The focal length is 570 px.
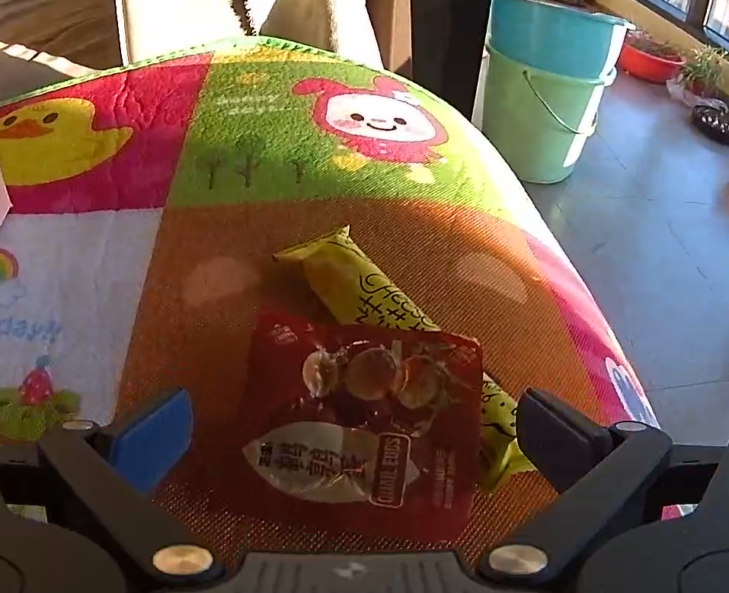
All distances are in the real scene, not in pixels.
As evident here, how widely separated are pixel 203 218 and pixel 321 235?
0.060 m

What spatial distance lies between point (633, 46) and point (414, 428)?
2.469m

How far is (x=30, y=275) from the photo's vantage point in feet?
0.772

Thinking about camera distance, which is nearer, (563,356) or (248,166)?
(563,356)

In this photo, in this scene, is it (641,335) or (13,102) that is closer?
(13,102)

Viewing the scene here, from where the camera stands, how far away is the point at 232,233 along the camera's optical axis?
26.1 centimetres

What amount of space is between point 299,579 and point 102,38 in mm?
826

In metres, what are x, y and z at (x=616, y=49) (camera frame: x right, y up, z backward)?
(0.588, 0.559, -1.132)

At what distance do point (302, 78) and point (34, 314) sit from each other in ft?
0.852

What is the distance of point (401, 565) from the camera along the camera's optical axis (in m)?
0.057

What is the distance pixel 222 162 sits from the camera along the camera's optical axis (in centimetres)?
30.6

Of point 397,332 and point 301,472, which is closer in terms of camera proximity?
point 301,472

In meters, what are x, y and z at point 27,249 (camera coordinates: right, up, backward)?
(-0.168, 0.021, -0.248)

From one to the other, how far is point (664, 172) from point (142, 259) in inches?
64.10

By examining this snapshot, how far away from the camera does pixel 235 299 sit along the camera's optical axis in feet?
0.758

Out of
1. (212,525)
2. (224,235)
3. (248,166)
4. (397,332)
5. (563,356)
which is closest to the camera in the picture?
(212,525)

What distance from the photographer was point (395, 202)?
28.6 cm

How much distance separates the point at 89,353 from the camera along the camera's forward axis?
206mm

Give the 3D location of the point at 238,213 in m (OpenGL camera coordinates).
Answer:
(-0.062, 0.040, -0.273)

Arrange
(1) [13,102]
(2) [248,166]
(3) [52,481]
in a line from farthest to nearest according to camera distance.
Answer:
(1) [13,102]
(2) [248,166]
(3) [52,481]

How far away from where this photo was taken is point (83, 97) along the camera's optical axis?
1.216 ft

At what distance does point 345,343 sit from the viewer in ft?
0.634

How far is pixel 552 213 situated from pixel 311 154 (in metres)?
1.087
